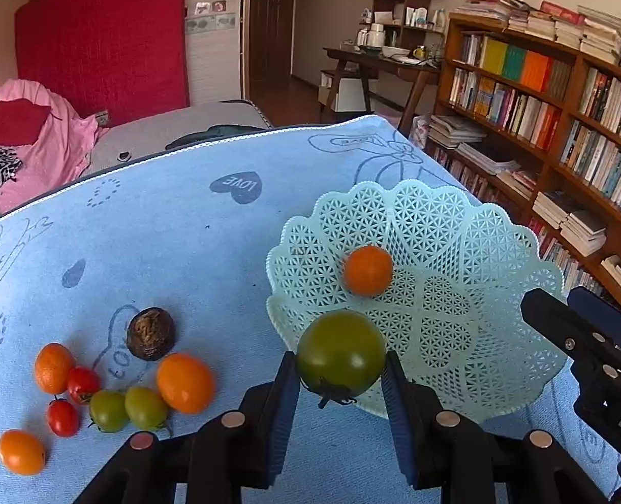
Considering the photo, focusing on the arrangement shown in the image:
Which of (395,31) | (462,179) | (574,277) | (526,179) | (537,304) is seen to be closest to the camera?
(537,304)

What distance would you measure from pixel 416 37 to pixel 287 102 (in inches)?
74.40

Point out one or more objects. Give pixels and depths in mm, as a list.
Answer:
- green tomato (341, 351): 101 mm
- pale lattice basket (476, 255): 247 mm
- blue cloth (166, 250): 286 mm
- dark brown fruit (151, 334): 196 mm

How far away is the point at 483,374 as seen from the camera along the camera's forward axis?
0.176 metres

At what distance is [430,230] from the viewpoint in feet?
0.881

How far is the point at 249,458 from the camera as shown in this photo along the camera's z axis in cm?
6.2

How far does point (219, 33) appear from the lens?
2513 mm

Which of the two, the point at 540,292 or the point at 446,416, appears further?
the point at 540,292

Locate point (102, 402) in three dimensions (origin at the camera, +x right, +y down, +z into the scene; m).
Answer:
(-0.138, 0.092, 0.152)

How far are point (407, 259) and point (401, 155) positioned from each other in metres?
0.231

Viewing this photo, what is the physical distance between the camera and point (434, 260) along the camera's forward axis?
26.4cm

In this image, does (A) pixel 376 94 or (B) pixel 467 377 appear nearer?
(B) pixel 467 377

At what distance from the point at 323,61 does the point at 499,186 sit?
315.8 centimetres

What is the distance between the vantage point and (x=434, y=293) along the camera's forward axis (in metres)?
0.240

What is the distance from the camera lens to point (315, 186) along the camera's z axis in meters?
0.360

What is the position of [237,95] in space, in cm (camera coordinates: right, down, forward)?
(-81.1, -169.2, 302.1)

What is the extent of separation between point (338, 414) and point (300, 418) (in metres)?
0.025

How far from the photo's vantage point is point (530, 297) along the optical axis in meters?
0.123
